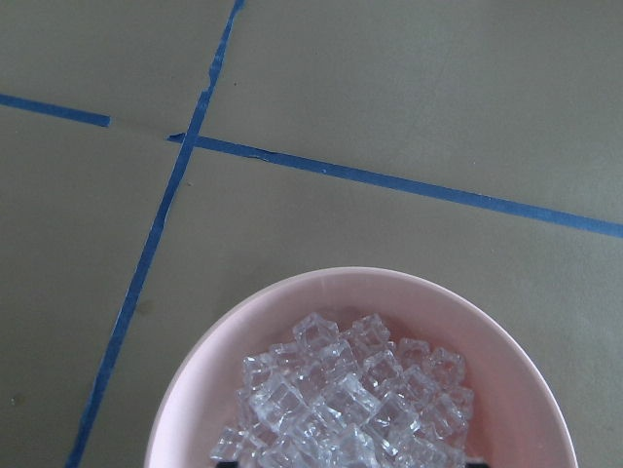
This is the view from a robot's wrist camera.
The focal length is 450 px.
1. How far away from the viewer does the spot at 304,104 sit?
roughly 14.7 inches
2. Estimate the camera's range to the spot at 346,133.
roughly 14.3 inches
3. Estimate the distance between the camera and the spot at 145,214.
roughly 13.9 inches
